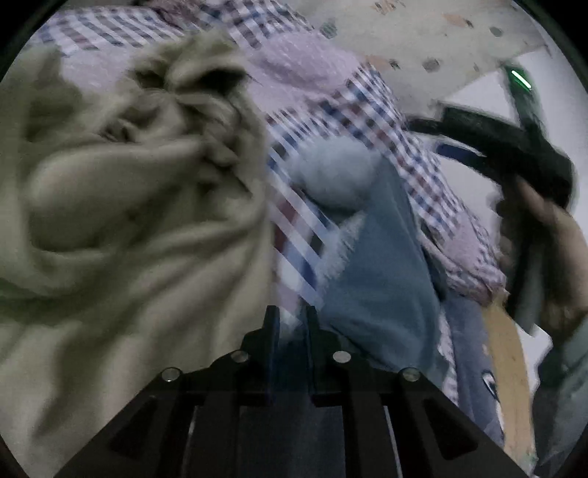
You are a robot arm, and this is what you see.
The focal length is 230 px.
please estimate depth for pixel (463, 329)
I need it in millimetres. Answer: Around 771 millimeters.
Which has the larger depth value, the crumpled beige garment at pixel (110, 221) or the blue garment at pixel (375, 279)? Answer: The blue garment.
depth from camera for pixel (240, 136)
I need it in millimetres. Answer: Around 149 millimeters.
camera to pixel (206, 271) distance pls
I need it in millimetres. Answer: Around 109 millimeters.
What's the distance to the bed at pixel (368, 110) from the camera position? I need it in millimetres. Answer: Around 472 millimeters.
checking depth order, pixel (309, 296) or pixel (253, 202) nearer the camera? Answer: Pixel (253, 202).
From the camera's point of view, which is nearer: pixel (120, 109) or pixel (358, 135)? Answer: Pixel (120, 109).
